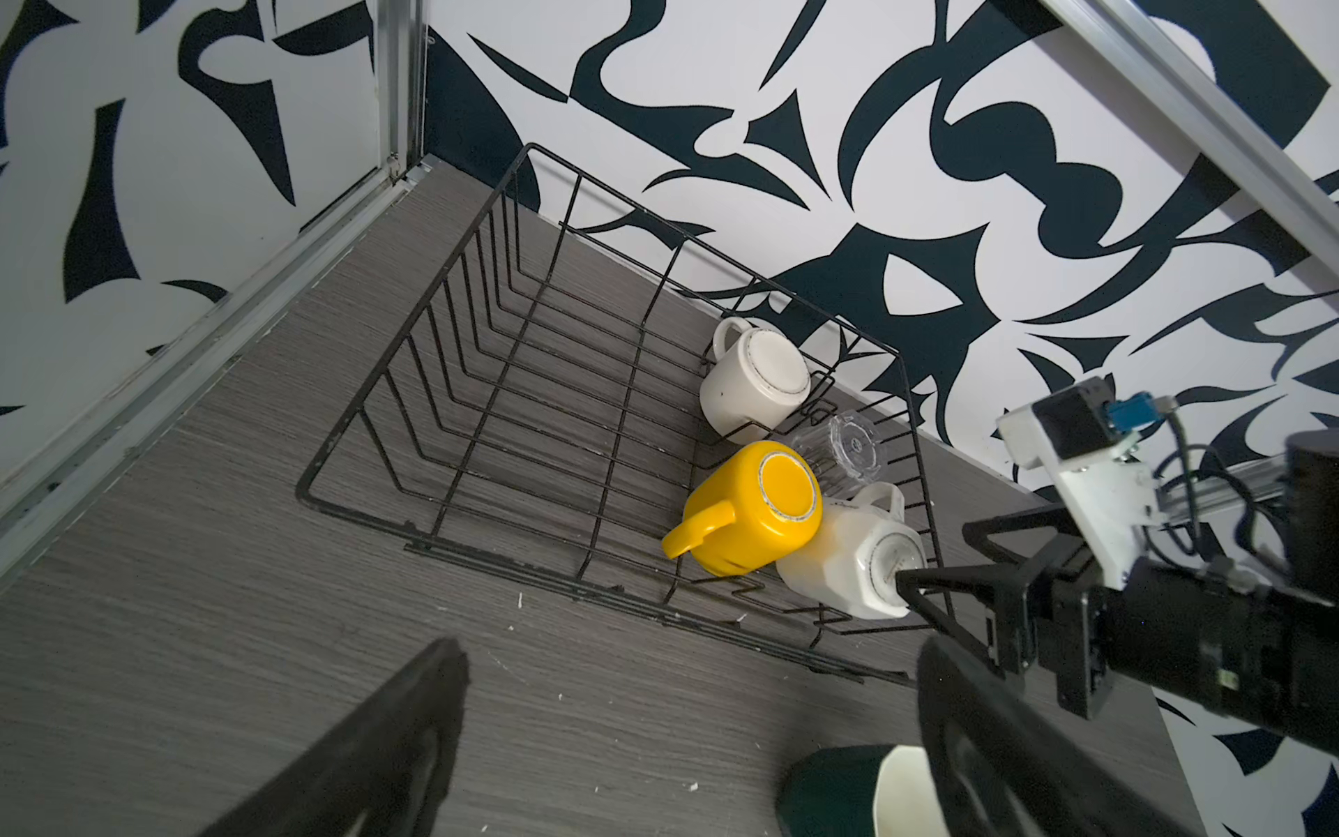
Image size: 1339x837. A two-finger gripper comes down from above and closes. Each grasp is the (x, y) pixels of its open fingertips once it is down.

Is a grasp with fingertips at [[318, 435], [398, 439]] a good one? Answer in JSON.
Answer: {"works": true}

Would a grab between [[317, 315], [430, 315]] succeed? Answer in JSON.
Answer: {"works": false, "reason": "misses"}

